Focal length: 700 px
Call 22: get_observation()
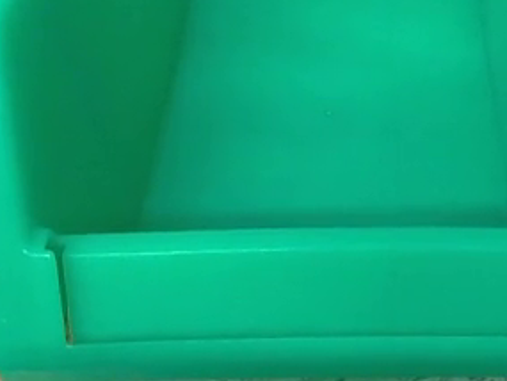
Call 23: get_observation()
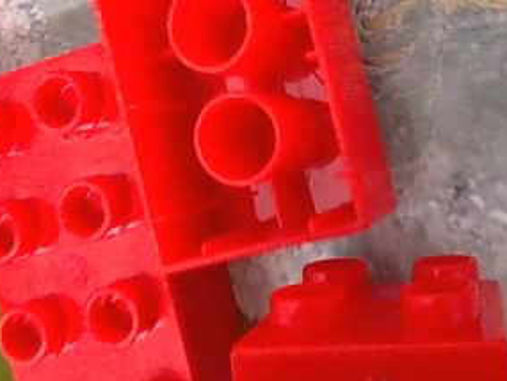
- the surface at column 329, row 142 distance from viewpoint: 10.0 cm
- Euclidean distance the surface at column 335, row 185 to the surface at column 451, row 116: 2.2 cm
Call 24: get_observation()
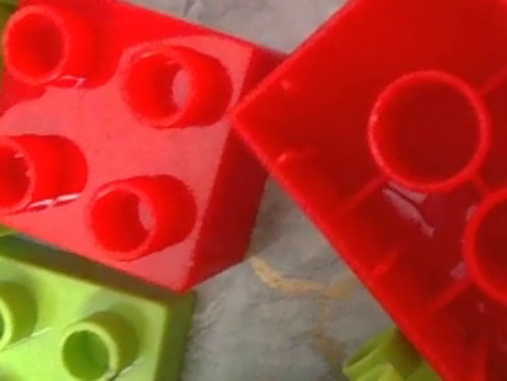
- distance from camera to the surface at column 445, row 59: 7.1 cm
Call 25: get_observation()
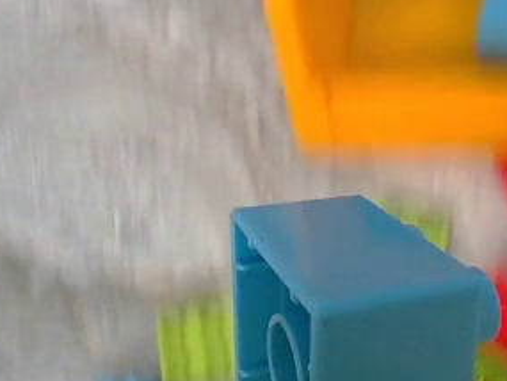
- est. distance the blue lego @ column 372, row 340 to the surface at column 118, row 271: 26.1 cm
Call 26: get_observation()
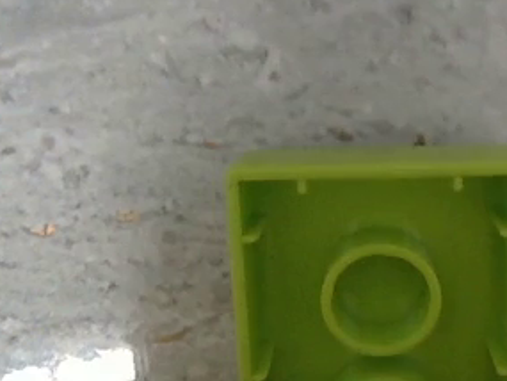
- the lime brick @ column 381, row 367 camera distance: 8.1 cm
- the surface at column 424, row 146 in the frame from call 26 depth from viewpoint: 8.3 cm
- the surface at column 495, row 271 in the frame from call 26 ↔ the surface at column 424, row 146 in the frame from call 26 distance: 1.7 cm
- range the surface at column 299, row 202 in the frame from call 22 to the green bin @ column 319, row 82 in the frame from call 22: 4.4 cm
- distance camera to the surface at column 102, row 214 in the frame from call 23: 11.2 cm
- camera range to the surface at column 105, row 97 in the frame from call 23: 11.0 cm
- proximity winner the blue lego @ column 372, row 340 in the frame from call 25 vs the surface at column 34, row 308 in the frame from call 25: The blue lego @ column 372, row 340 in the frame from call 25
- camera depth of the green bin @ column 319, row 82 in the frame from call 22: 21.2 cm
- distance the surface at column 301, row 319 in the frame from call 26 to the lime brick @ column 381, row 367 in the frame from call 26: 1.1 cm
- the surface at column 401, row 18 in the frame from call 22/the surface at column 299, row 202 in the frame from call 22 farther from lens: The surface at column 401, row 18 in the frame from call 22
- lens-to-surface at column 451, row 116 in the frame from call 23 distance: 10.6 cm
